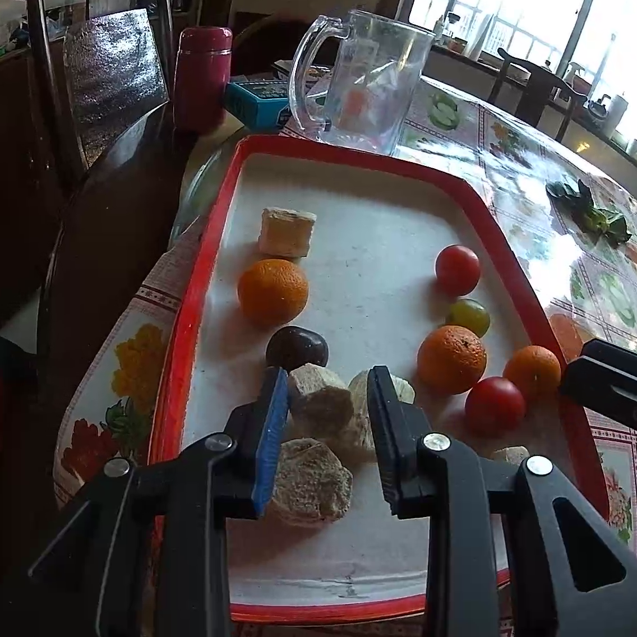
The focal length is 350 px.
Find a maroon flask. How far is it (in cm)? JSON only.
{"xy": [202, 77], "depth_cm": 32.9}
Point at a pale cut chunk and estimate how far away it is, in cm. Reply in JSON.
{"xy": [319, 405], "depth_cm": 11.8}
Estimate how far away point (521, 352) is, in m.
0.167
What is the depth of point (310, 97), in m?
0.344
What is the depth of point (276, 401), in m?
0.100
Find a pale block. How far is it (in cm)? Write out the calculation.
Position in the image: (286, 231)
Edge pixels: (260, 230), (310, 238)
Apparent size = sqrt((310 - 260)^2 + (238 - 230)^2) = 51 px
Physical size ≈ 3.0 cm
Depth = focal length * physical size / apparent size = 350 * 3.0 / 51 = 20.6 cm
